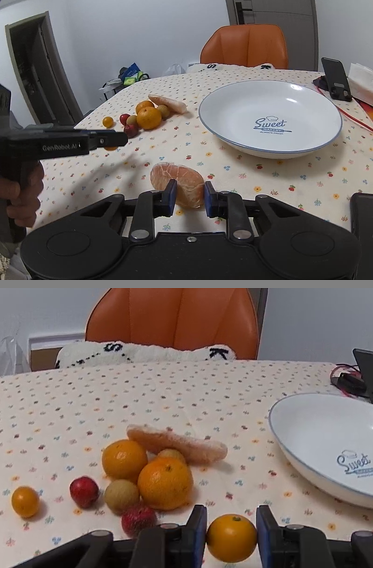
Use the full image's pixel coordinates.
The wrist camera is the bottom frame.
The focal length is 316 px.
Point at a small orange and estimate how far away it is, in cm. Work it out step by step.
Location: (231, 537)
Opposite edges: (232, 513), (232, 563)
Apparent size = 563 - 513 = 50 px
Real size ≈ 2.2 cm
Distance from the camera = focal length · real size / apparent size = 316 · 2.2 / 50 = 13.9 cm
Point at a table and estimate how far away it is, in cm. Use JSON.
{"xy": [25, 409], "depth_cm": 34.3}
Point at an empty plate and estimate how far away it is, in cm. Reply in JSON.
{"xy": [321, 460], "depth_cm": 31.9}
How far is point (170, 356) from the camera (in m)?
0.772
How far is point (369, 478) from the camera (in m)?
0.303
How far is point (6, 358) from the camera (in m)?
1.178
